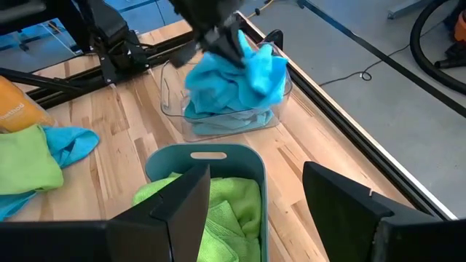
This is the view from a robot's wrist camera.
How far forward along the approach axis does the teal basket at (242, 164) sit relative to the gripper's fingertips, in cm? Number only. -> 25.3
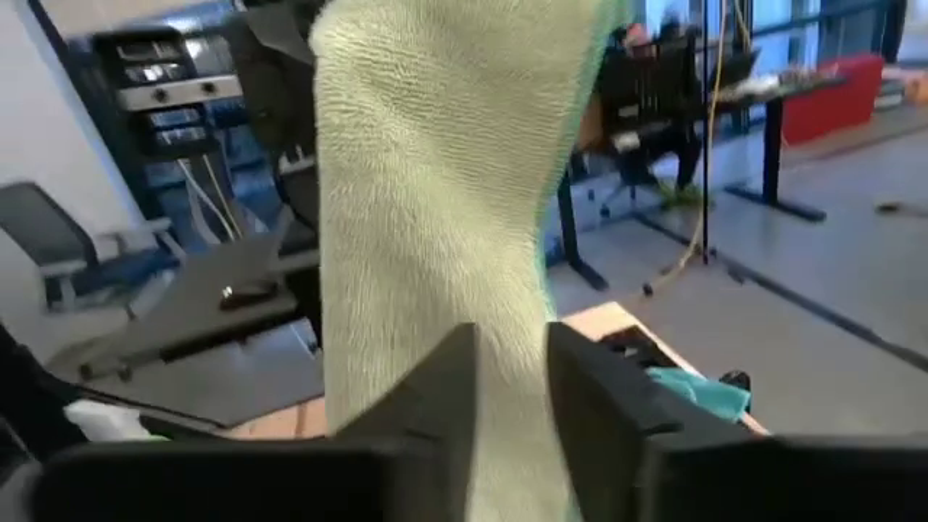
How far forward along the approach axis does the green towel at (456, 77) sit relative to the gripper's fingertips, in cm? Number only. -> 4.8
